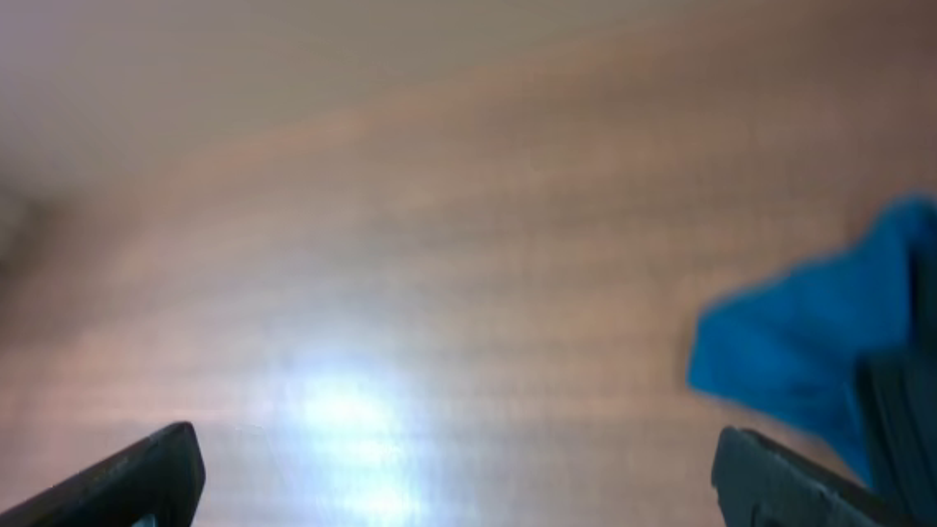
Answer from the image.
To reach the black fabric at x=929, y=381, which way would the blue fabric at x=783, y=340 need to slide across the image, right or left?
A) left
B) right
B
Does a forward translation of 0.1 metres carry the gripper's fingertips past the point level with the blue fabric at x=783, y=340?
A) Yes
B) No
B
